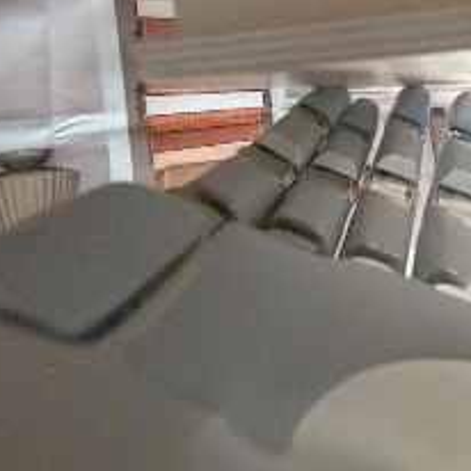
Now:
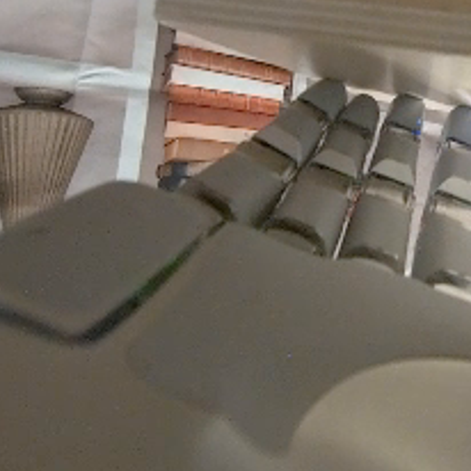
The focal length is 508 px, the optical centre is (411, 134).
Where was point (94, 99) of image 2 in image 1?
[75, 149]
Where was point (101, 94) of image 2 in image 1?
[81, 143]
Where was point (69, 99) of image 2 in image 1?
[49, 155]
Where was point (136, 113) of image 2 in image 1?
[119, 153]
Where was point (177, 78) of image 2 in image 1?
[153, 109]
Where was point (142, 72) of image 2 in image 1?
[117, 111]
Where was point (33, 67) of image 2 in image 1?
[5, 133]
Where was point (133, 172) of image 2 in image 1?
hidden
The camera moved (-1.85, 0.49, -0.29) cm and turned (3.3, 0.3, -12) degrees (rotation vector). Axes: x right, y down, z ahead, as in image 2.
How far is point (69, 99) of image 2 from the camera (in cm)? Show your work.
In image 1: (49, 155)
Lens distortion: small
With the camera's turn undone = (49, 155) rotated by (-3.3, -0.3, 12) degrees = (46, 108)
Shift in x = 46 - 69 = -23 px
Pixels from centre = 46 - 411 = -365 px
Depth = (focal length × move right - pixels from centre × move ahead) / shift = (508 × (-1.85) - (-365) × (-0.29)) / (-23) = (-939.8 - 105.85) / (-23) = -1045.65 / (-23) = 45.5 cm
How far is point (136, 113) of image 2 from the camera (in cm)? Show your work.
In image 1: (119, 153)
Lens distortion: small
With the camera's turn undone = (119, 153) rotated by (-3.3, -0.3, 12) degrees = (115, 121)
Shift in x = 115 - 136 = -21 px
Pixels from centre = 115 - 411 = -296 px
Depth = (focal length × move right - pixels from centre × move ahead) / shift = (508 × (-1.85) - (-296) × (-0.29)) / (-21) = (-939.8 - 85.84) / (-21) = -1025.64 / (-21) = 48.8 cm
